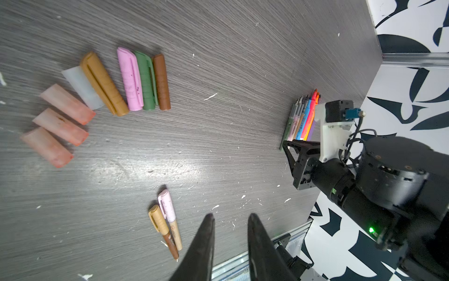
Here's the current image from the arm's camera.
Q: For a straight-on approach to the pink cap @ (127,57), what lateral and vertical repositioning does the gripper need first? In centimetres, please. Roughly is fine.
A: Left 10 centimetres / up 8 centimetres
Q: Which way to the brown cap @ (158,59) from the tool tip, left or right?
A: Left
Q: What forward advance puts the fingertips level with the tan cap @ (156,217)? In centimetres, please. Roughly is fine.
A: ~10 centimetres
Q: Is the tan cap @ (156,217) left or right of the gripper, and by how much? In centimetres, please. Roughly is fine.
A: Left 11 centimetres
Q: What's the depth to the brown cap @ (158,59)? In centimetres, please. Roughly is fine.
A: ~17 centimetres
Q: After a 17 centimetres push forward along its pointing axis, is the end effector still shy of the pink cap @ (127,57)?
A: No
